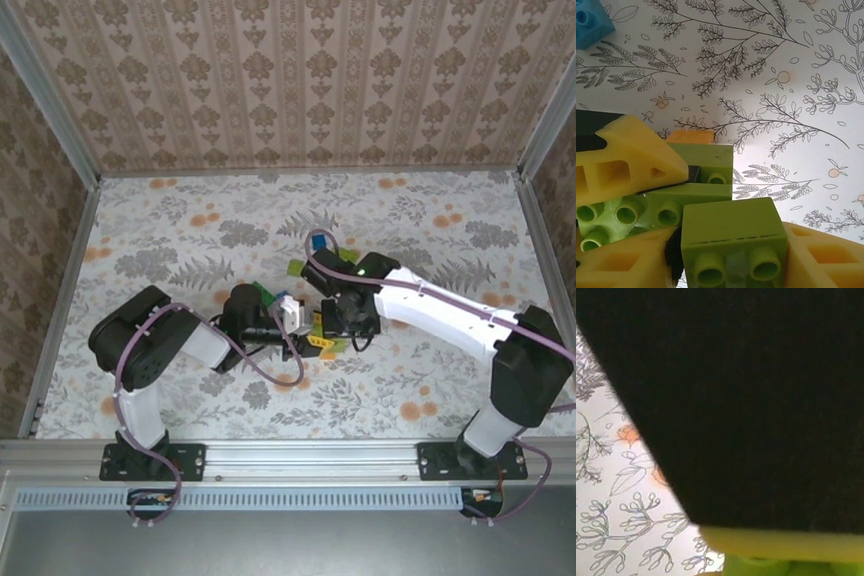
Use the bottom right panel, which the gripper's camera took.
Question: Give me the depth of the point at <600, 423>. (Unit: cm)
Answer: 33.1 cm.

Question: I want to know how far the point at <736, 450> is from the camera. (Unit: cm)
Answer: 4.1 cm.

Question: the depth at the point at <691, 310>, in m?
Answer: 0.033 m.

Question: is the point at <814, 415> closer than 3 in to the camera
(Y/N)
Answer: Y.

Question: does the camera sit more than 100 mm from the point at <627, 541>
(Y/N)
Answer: Y.

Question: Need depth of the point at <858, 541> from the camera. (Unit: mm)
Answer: 49 mm.

